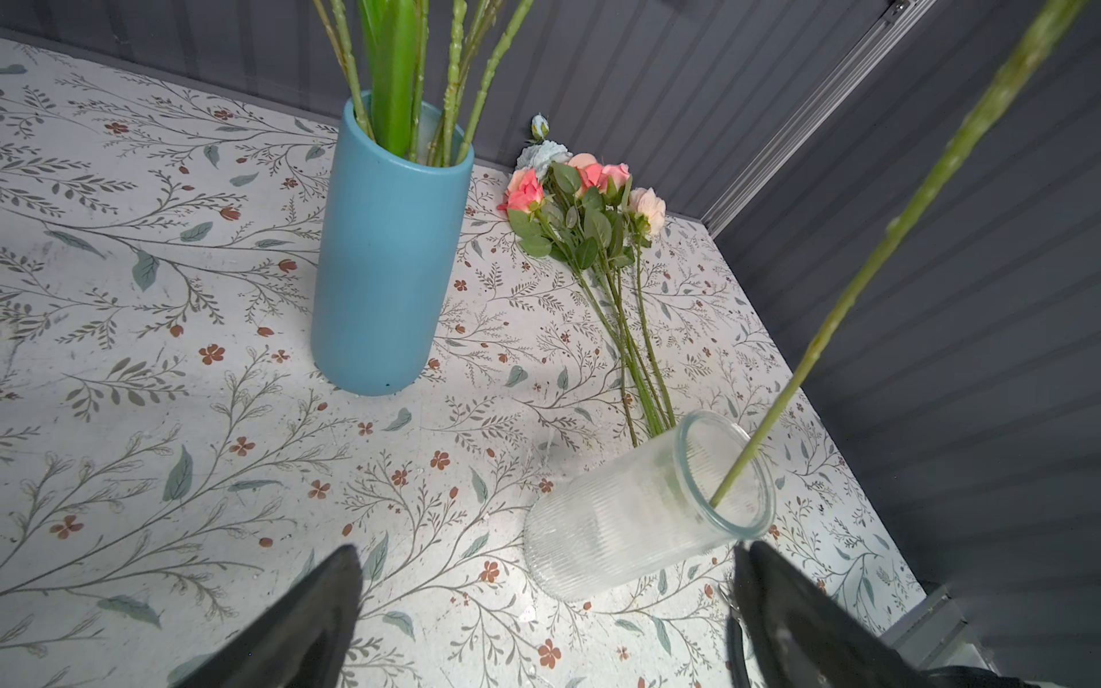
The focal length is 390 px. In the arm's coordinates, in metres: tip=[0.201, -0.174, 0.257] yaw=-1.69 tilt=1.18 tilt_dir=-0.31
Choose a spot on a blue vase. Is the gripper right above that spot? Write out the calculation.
Blue vase: pixel (395, 206)
Going straight down, the gripper lands at: (396, 636)
Gap right in the picture ≈ -0.068 m
Gap up in the picture ≈ 0.169 m
Picture right, in the arm's axes = (cos(yaw), sin(yaw)) = (cos(-1.69), sin(-1.69)) = (-0.119, -0.993)
Picture up, in the arm's axes = (-sin(yaw), cos(yaw)) = (0.993, -0.119)
Move = gap right × picture right + gap up × picture up = -0.068 × (-0.119, -0.993) + 0.169 × (0.993, -0.119) = (0.176, 0.047) m
Goal = tip + move = (0.201, -0.174) + (0.176, 0.047) = (0.377, -0.127) m
Length of the move = √(0.176² + 0.047²) = 0.182 m
Lined up (within 0.02 m)? 0.182 ≥ 0.02, so no
